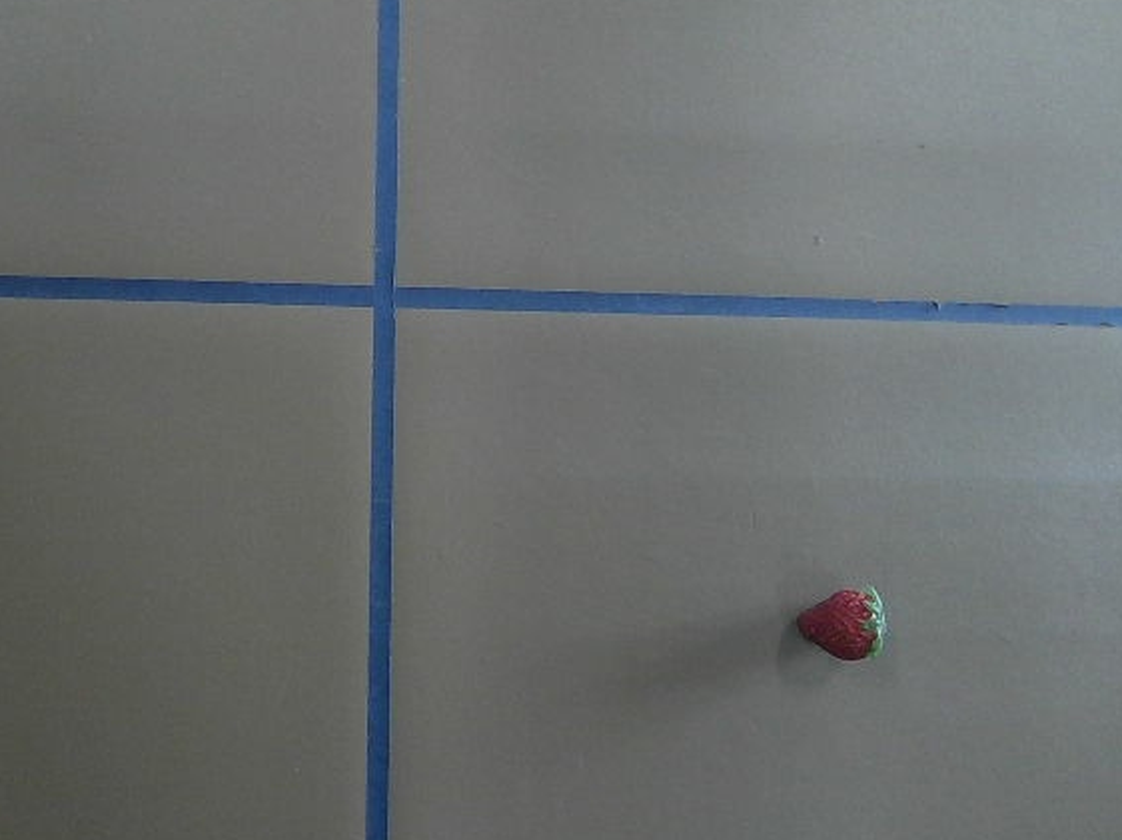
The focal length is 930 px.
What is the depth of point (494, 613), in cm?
42.5
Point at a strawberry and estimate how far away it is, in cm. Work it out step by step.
Position in the image: (845, 623)
Edge pixels: (815, 643), (883, 609)
Apparent span = √((883 − 815)² + (643 − 609)²) = 76 px
Physical span ≈ 3.3 cm
Distance = focal length × physical span ÷ apparent span = 930 × 3.3 ÷ 76 = 40.4 cm
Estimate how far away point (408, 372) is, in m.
0.427
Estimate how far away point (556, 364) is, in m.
0.433
